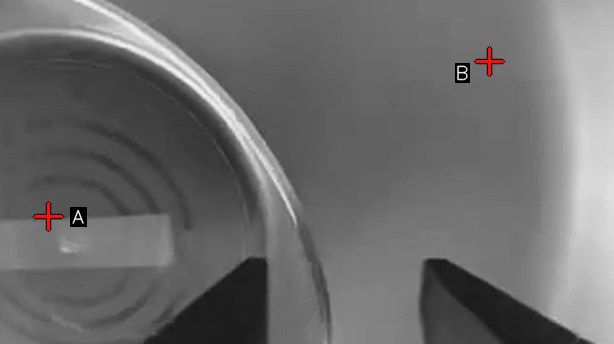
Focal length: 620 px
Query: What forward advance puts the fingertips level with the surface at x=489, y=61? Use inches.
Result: 1.6 inches
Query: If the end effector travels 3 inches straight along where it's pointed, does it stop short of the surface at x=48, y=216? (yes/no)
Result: No
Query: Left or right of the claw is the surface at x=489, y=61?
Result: Right
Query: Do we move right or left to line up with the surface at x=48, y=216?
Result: Left
